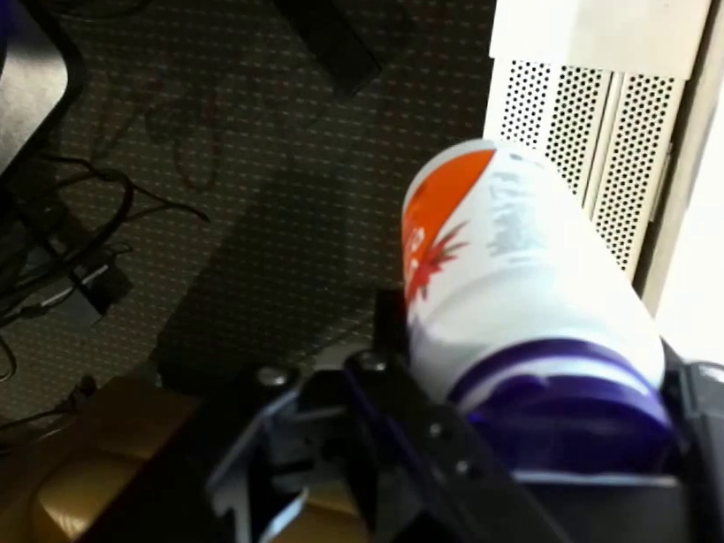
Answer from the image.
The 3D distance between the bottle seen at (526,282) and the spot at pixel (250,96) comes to 1.12 m.
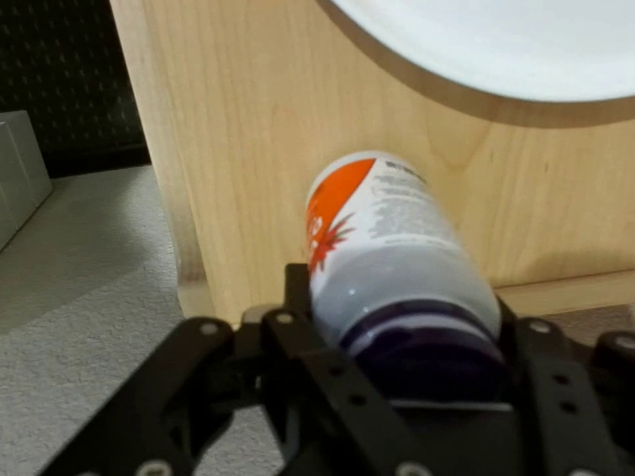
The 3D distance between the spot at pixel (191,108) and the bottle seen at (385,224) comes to 0.09 m.
